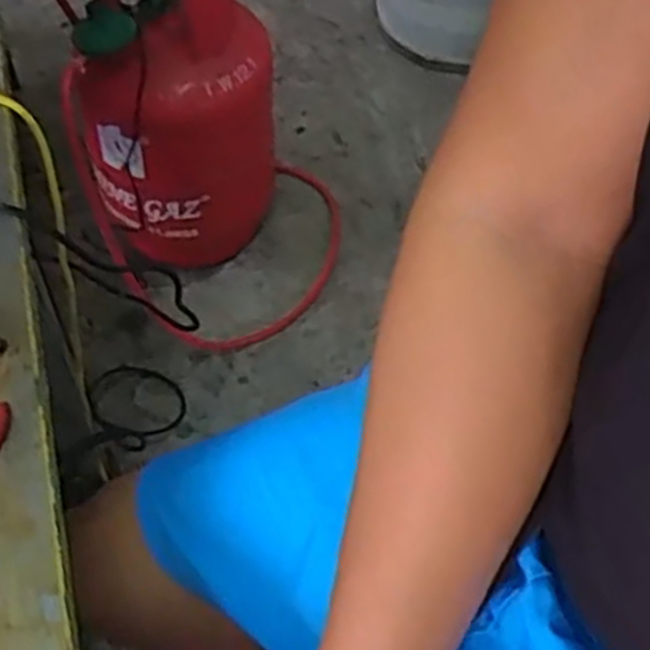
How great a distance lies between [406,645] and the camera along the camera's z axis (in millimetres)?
362

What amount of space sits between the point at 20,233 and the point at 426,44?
1.394m

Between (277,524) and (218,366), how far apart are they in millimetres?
953

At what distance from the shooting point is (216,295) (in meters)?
1.512

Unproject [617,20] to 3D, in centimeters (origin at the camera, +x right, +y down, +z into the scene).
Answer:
(8.9, -9.2, 27.4)

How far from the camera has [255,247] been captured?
5.263 ft

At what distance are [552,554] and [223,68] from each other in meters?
1.051

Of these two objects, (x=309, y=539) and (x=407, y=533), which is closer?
(x=407, y=533)

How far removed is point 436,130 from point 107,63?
2.639 ft

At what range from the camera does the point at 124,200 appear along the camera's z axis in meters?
1.420

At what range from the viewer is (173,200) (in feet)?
4.628

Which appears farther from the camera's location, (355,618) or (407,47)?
(407,47)

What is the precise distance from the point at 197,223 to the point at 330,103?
1.758ft

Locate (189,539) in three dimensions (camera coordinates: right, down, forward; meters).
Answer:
(-0.082, 0.129, 0.567)

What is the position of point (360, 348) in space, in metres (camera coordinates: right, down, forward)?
(0.059, 0.039, 1.520)

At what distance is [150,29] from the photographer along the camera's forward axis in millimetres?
1243

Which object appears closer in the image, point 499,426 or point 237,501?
point 499,426

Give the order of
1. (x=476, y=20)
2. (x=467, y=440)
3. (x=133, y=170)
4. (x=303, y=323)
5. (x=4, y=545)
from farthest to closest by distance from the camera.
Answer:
(x=476, y=20) → (x=303, y=323) → (x=133, y=170) → (x=4, y=545) → (x=467, y=440)

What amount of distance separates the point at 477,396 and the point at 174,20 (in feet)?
3.382

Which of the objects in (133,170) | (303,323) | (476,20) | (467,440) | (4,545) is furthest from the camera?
(476,20)

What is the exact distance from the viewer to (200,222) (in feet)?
4.788

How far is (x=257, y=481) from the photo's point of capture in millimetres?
544

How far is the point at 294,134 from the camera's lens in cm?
179.7
